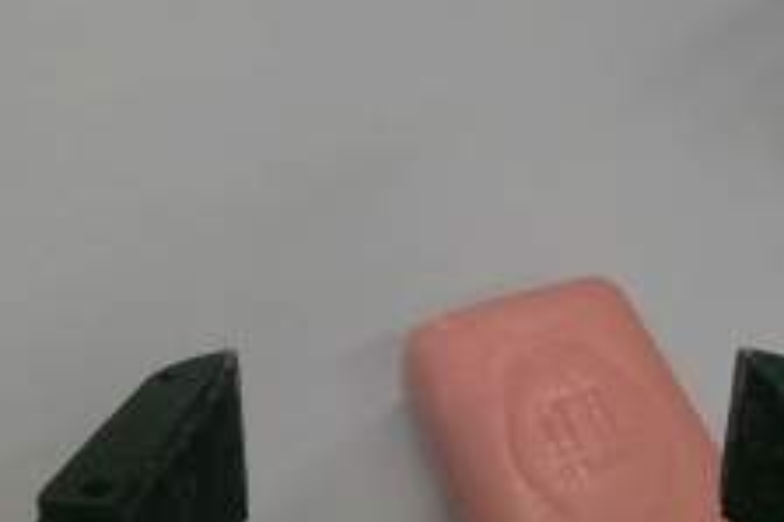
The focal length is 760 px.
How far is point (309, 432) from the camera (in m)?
0.177
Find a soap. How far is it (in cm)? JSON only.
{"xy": [575, 464], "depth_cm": 14.5}
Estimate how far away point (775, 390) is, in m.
0.089
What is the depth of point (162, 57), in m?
0.243
